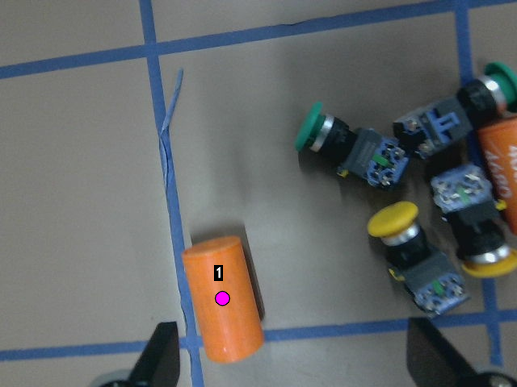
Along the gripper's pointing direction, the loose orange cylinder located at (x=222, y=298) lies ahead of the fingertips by 10.6 cm.
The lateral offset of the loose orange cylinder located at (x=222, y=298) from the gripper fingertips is 4.0 cm to the left.
